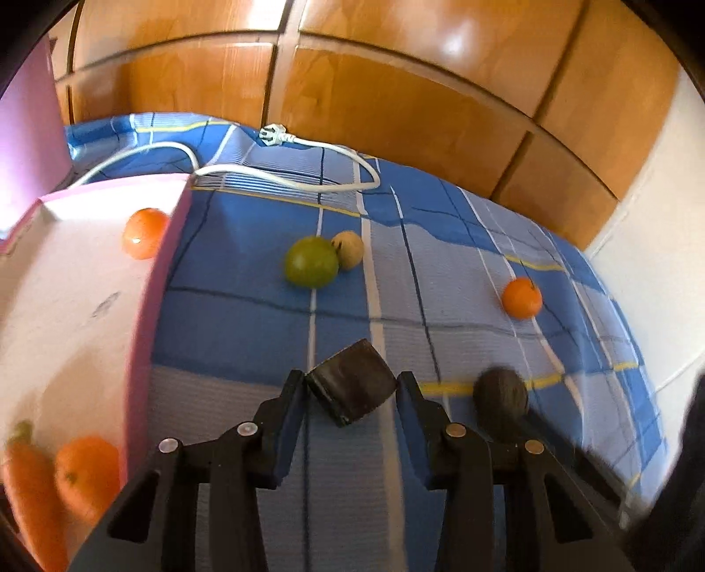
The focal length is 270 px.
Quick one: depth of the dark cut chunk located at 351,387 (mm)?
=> 106 mm
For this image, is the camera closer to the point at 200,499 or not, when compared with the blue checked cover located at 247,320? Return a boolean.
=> true
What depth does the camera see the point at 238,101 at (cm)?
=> 26.3 cm
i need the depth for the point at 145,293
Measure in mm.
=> 105 mm
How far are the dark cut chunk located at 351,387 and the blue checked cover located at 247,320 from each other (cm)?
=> 7.4 cm
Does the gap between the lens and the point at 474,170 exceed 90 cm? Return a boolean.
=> false
